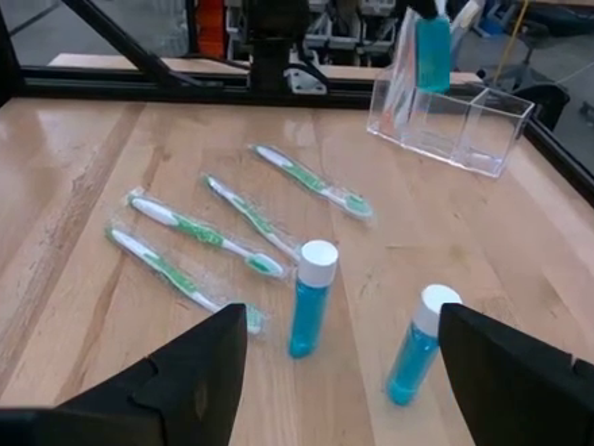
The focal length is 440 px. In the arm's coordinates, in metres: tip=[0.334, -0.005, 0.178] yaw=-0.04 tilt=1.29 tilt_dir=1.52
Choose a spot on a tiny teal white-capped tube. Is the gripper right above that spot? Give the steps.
Tiny teal white-capped tube: at (317, 264)
Where the gripper would land: below the image
Error right in the image ≈ 0.002 m
Error up in the image ≈ 0.122 m
Image right, in the arm's axes = (cos(yaw), sin(yaw)) = (cos(-0.04), sin(-0.04)) = (0.999, -0.040)
Image up, in the arm's axes = (-sin(yaw), cos(yaw)) = (0.040, 0.999)
Move = error right × image right + error up × image up = 0.002 × (0.999, -0.040) + 0.122 × (0.040, 0.999) = (0.007, 0.122) m
Target = tip + move = (0.334, -0.005) + (0.007, 0.122) = (0.341, 0.117) m
Distance to move = √(0.007² + 0.122²) = 0.122 m
Lined up (within 0.02 m)? 0.122 ≥ 0.02, so no
